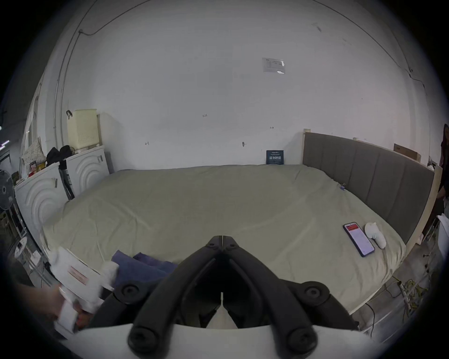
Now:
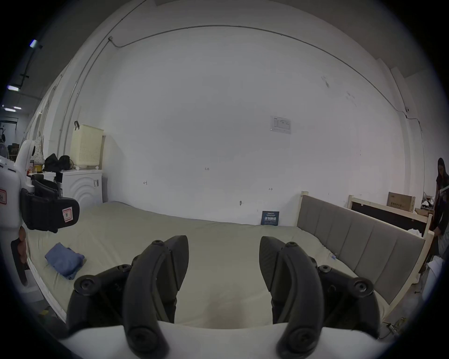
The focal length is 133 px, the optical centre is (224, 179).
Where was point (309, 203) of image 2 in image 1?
[311, 139]
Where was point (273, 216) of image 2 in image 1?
[278, 155]
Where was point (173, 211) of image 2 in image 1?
[178, 163]
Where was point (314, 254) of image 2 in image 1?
[321, 185]
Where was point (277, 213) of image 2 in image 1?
[281, 152]
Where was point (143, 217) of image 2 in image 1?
[150, 174]
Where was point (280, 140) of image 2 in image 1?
[275, 80]
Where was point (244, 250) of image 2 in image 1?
[250, 184]
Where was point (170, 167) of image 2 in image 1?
[168, 122]
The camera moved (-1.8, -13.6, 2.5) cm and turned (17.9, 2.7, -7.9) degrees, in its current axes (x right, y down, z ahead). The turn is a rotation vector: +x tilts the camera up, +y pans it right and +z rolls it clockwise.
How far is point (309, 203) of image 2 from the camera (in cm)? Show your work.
Match in image 1: (311, 139)
Lens distortion: too large to triangulate
Estimated depth ≈ 98.3 cm
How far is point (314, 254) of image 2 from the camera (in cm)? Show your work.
Match in image 1: (321, 185)
Lens distortion: too large to triangulate
Estimated depth ≈ 58.1 cm
